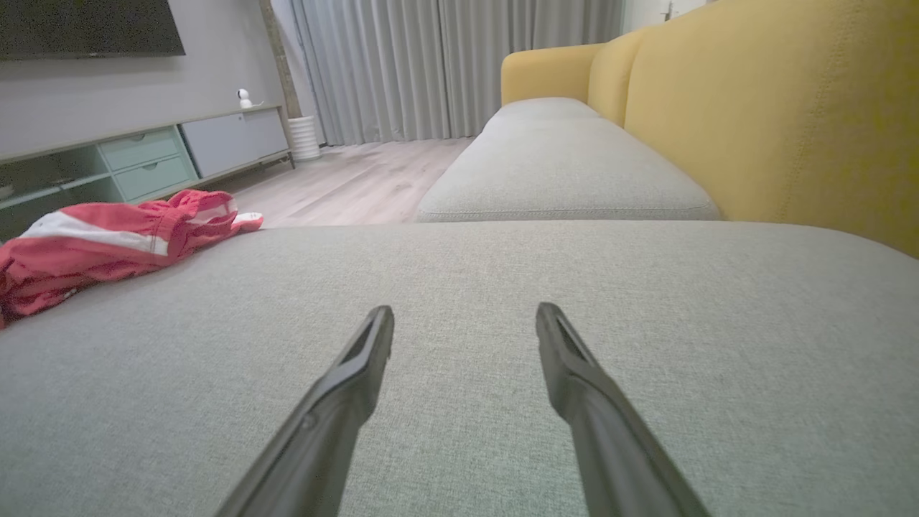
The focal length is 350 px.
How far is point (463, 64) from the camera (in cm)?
337.2
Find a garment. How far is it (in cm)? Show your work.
Pixel: (108, 237)
Opposite edges: (104, 203), (132, 277)
Span in pixels = √((132 - 104)² + (277 - 203)²) = 79 px
Actual span ≈ 8.6 cm
Depth = focal length · actual span / span in pixels = 350 · 8.6 / 79 = 38.1 cm
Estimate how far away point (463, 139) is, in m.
3.55
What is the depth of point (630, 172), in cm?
67.7
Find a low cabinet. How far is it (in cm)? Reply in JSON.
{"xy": [143, 158], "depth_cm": 181.9}
